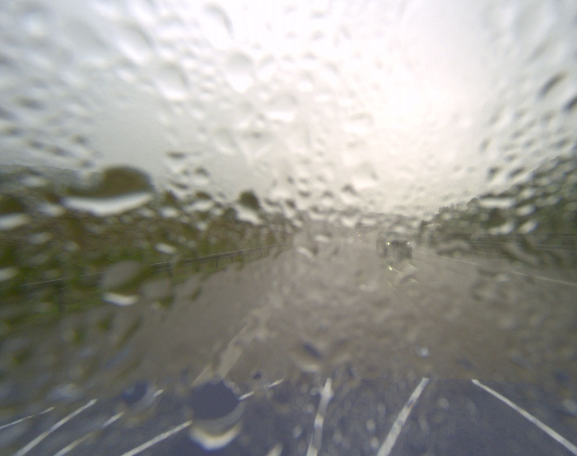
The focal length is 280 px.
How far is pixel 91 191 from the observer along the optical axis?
2621cm

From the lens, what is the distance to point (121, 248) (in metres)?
15.5

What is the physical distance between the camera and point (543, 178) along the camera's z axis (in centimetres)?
5168

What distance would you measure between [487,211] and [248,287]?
74.2 meters

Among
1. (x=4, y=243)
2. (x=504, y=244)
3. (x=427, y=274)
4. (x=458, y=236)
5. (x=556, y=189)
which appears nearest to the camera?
(x=427, y=274)

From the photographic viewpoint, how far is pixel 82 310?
768 centimetres

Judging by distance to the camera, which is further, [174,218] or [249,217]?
[249,217]

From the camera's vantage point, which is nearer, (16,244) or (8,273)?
(8,273)

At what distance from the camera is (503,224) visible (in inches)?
2079

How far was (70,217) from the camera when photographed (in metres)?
16.6

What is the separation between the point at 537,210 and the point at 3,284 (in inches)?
2567

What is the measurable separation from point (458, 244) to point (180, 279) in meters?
21.5

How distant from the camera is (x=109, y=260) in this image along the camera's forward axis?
13745 millimetres

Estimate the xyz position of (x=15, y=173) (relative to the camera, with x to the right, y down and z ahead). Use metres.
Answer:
(-17.89, -3.59, 22.19)

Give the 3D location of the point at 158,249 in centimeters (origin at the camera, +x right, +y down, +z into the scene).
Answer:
(-735, 130, 1792)

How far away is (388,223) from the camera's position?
2.60m

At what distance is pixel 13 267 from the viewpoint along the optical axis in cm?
1050

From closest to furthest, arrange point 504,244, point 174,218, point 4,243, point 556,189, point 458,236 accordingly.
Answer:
point 4,243 < point 504,244 < point 458,236 < point 174,218 < point 556,189

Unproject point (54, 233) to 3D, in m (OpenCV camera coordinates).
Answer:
(-10.07, 0.28, 14.25)

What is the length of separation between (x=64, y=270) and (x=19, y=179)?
15.0 meters

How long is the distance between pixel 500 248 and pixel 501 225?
50131 millimetres

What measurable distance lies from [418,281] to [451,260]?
7.10 meters

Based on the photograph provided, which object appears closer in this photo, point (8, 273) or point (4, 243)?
point (8, 273)
